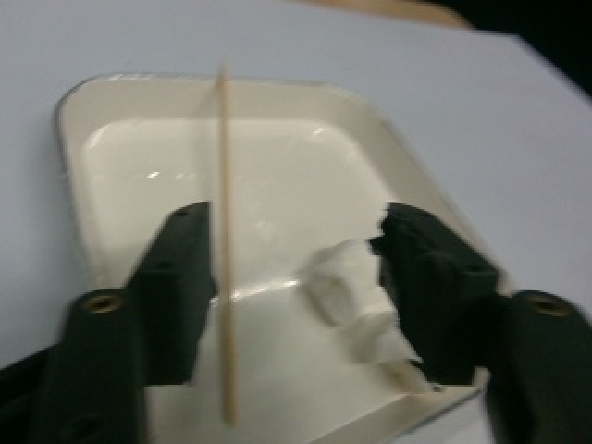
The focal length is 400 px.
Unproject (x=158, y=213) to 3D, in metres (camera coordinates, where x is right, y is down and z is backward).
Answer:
(-0.050, -0.003, -0.142)

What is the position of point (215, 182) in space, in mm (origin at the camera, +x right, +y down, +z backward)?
(-33, -16, -162)

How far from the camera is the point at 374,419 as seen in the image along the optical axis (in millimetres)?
126

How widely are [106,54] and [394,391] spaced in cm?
19.1

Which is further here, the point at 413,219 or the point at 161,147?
the point at 161,147

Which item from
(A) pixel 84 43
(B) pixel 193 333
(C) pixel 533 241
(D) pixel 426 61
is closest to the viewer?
(B) pixel 193 333

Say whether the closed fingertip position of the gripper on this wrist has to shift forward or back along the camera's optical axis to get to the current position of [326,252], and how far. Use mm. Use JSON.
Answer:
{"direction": "forward", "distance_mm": 45}

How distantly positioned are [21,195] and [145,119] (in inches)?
2.32

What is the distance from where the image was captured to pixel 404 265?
0.090m

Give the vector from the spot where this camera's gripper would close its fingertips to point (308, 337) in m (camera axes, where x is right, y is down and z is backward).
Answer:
(0.004, 0.031, -0.022)

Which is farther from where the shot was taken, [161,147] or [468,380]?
[161,147]

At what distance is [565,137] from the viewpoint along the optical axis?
33.9 centimetres

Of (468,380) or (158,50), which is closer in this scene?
(468,380)

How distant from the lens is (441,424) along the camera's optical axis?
137 millimetres

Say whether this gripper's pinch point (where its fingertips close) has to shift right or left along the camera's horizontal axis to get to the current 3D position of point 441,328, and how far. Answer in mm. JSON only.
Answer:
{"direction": "right", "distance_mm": 27}

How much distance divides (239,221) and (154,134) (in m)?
0.053

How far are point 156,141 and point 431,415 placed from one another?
142 mm

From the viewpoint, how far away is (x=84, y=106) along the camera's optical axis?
0.463ft

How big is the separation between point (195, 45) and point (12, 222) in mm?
145

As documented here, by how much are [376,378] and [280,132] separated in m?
0.119

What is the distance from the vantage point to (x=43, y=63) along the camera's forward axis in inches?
6.51

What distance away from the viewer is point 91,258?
107mm

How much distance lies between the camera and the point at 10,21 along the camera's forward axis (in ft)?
0.569

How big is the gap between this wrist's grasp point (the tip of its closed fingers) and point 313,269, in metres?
0.041

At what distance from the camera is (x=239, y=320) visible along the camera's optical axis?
0.424 ft

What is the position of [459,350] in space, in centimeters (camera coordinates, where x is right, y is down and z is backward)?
(3.0, 2.4, -7.7)

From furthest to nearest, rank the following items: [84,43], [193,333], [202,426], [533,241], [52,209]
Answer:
[533,241] > [84,43] > [52,209] > [202,426] > [193,333]
